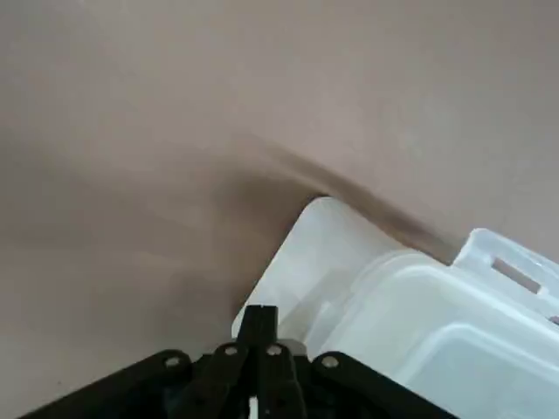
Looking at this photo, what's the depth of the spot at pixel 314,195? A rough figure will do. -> It's about 9 in away.
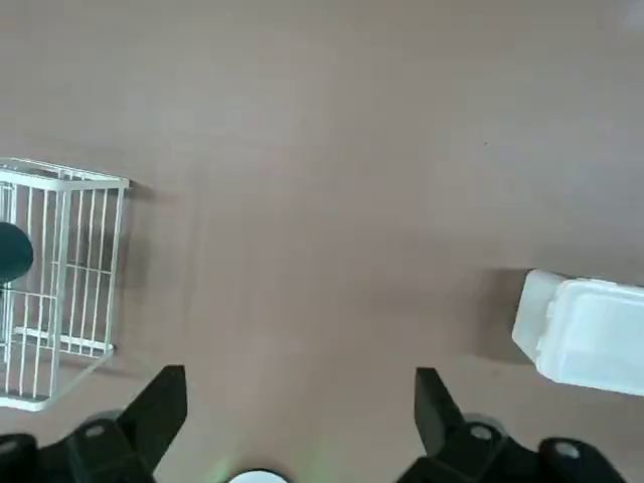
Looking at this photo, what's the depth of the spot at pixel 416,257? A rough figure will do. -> It's about 26 in away.
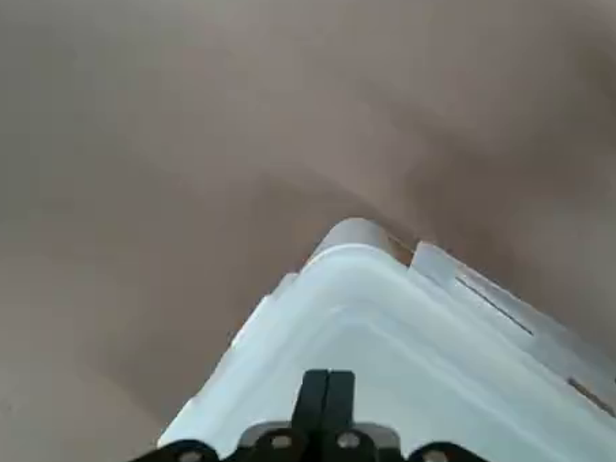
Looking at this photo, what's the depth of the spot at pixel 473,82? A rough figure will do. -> It's about 10 in away.
